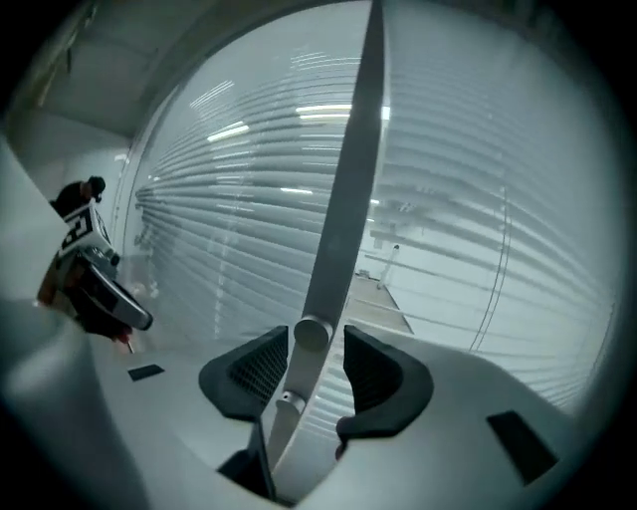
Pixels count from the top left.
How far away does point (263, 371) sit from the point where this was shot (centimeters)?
6.7 cm

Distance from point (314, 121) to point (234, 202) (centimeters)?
18.0 cm

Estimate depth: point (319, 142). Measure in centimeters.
18.2 cm

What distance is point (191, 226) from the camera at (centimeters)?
26.3 cm

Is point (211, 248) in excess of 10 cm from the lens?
yes

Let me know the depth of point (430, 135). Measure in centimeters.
12.2 cm

